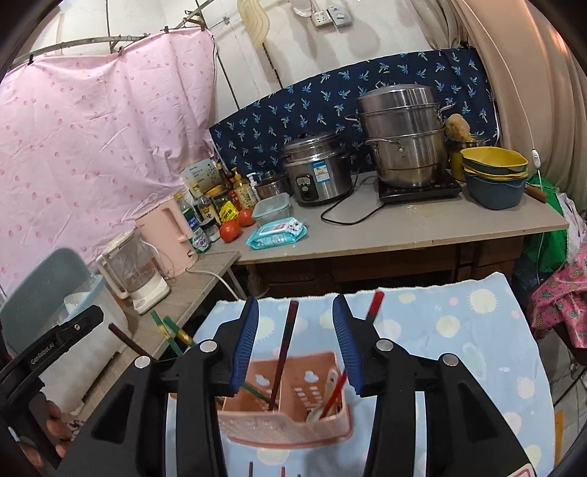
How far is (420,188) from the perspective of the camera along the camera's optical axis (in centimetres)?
62.5

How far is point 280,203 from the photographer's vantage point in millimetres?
855

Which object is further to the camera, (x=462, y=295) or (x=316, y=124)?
(x=316, y=124)

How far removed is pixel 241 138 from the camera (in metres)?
1.11

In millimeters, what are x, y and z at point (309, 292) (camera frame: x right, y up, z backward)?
(54, -176, -851)

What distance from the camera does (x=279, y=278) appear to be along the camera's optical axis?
0.86 m

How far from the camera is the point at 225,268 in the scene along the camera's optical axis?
65.4cm

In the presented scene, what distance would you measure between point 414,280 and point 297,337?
508 millimetres

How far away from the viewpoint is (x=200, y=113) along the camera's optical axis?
1002 mm

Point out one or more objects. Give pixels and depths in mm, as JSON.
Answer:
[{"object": "pink plastic holder", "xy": [285, 418], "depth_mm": 160}]

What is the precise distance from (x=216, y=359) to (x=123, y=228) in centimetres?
88.2

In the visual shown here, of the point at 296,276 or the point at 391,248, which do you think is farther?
the point at 296,276

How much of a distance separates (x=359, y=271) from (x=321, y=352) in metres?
0.54

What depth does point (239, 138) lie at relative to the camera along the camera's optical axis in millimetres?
1113

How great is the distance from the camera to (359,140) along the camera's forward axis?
3.095 ft

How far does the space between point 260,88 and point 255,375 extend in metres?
1.27

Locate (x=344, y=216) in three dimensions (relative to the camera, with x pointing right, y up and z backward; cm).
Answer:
(16.1, 9.9, -72.5)

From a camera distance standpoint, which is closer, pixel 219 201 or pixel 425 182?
pixel 425 182
